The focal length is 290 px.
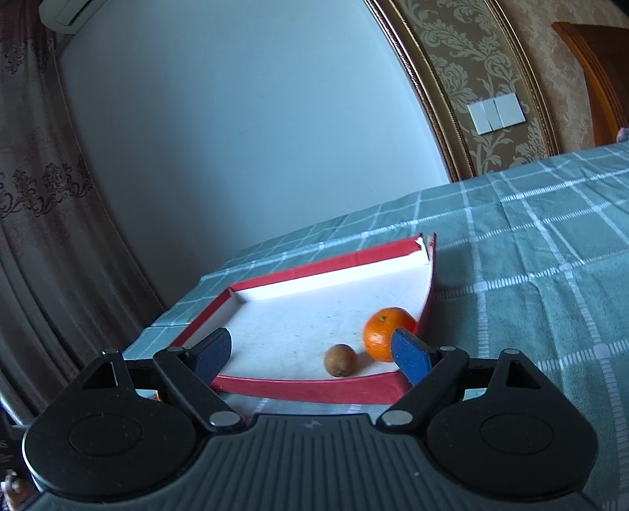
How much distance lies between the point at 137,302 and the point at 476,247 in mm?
1255

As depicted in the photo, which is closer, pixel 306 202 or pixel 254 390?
pixel 254 390

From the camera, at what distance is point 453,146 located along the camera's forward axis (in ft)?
2.266

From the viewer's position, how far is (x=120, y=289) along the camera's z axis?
1.037 m

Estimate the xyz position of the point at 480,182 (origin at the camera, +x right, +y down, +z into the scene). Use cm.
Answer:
(32.4, -15.6, 48.4)

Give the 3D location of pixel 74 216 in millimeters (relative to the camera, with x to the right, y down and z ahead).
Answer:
(-954, -188, 889)

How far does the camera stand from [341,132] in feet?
2.670

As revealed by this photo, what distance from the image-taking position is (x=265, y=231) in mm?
991

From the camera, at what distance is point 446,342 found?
20.6 centimetres

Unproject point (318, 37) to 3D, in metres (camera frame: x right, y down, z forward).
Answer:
(0.021, -0.682, 0.695)

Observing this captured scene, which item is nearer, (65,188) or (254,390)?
(254,390)

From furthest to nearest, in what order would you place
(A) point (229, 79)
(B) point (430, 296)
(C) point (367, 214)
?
(A) point (229, 79) → (C) point (367, 214) → (B) point (430, 296)

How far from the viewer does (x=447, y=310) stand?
23.8 cm

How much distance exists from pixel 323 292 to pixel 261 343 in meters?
0.100

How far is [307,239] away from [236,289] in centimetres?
24.2

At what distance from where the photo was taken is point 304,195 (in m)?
0.915

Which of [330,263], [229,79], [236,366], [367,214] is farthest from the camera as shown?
[229,79]

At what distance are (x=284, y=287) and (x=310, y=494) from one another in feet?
1.244

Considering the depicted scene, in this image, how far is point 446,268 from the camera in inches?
11.71

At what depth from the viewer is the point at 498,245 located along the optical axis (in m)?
0.281

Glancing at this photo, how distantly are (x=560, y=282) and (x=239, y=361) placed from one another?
333 millimetres

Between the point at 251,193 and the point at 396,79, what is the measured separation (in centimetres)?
59.2

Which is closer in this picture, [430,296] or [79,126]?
[430,296]
